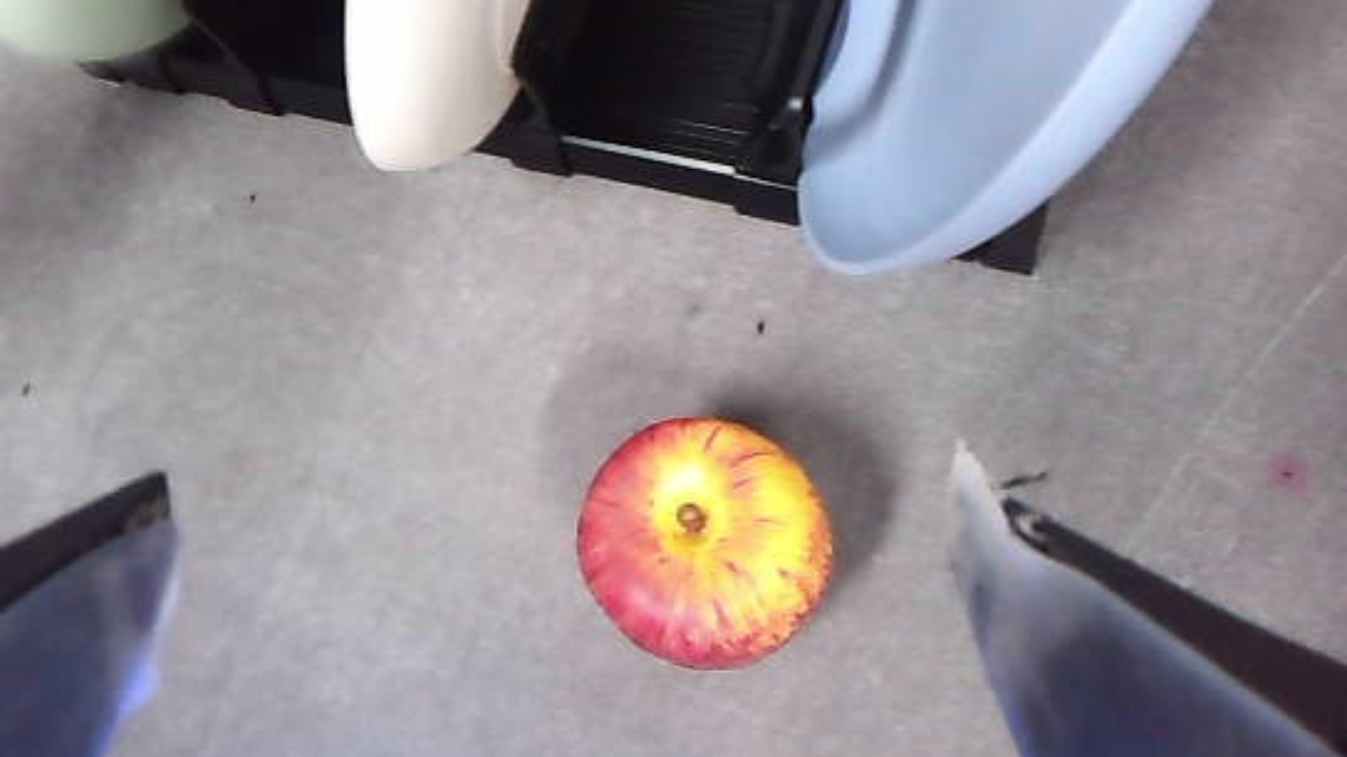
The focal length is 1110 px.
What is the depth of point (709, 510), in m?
0.311
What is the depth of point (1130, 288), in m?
0.354
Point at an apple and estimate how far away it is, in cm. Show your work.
Location: (704, 540)
Edge pixels: (603, 463), (804, 619)
Size in pixels = √((804 - 603)² + (619 - 463)²) = 254 px
Actual size ≈ 7.0 cm
Distance from the camera = focal length × actual size / size in pixels = 1110 × 7.0 / 254 = 30.6 cm
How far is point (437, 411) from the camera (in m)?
0.408
